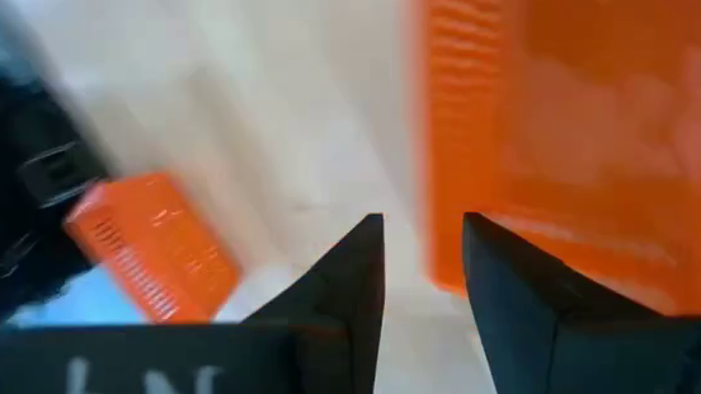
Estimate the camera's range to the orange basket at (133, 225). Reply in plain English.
Seen from the camera, the orange basket at (133, 225) lies at a depth of 33.5 cm.

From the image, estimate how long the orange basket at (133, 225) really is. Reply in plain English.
The span of the orange basket at (133, 225) along its longest direction is 14.2 cm.

